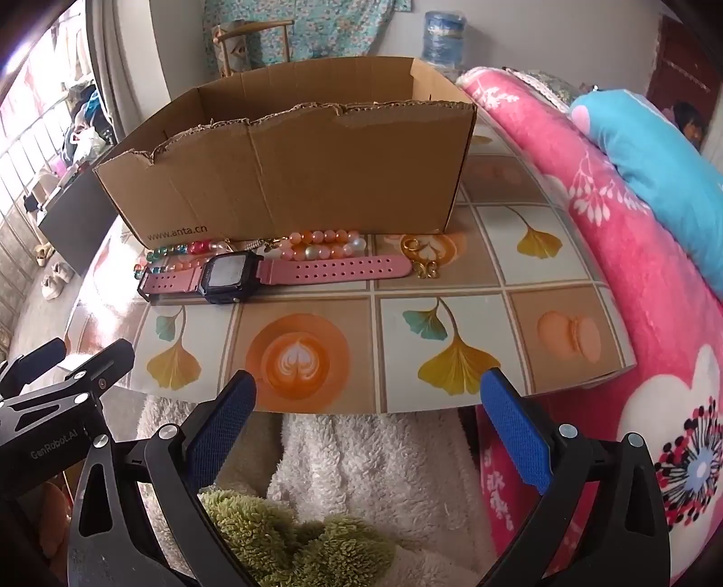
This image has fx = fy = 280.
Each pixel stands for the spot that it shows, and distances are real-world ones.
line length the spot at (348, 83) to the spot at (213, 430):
357 mm.
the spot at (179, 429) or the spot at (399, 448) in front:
The spot at (179, 429).
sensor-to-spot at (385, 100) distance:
281 mm.
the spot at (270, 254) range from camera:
193 mm.
